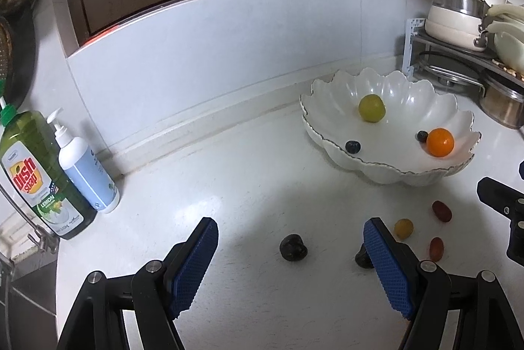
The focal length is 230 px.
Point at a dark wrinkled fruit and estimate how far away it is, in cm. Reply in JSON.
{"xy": [292, 248], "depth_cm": 21.5}
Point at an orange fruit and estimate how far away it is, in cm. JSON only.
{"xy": [441, 142], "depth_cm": 28.2}
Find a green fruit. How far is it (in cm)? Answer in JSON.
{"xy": [372, 110], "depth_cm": 35.8}
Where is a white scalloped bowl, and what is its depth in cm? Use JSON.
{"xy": [391, 156], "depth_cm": 31.6}
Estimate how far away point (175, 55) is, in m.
0.310
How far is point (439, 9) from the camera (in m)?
0.365
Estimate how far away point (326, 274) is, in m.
0.210
